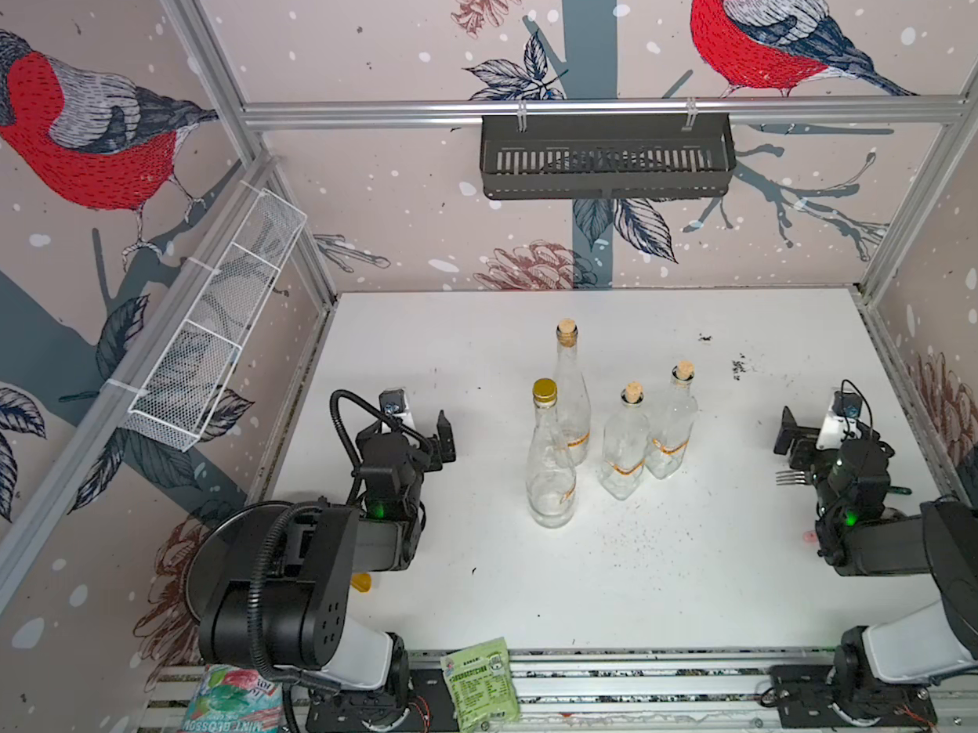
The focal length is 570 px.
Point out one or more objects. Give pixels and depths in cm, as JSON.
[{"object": "white wire mesh basket", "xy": [171, 410], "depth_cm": 72.8}, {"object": "small corked glass bottle", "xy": [622, 467], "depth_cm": 85.0}, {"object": "black hanging metal basket", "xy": [523, 157], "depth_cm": 95.2}, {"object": "green snack packet", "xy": [481, 684], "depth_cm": 74.8}]
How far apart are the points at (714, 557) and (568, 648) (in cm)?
25.6
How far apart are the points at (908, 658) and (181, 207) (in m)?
1.10
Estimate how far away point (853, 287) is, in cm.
126.5
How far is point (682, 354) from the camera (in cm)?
113.5
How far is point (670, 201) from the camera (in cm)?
111.8
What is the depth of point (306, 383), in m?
1.15
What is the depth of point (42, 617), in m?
0.61
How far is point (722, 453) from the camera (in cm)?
98.2
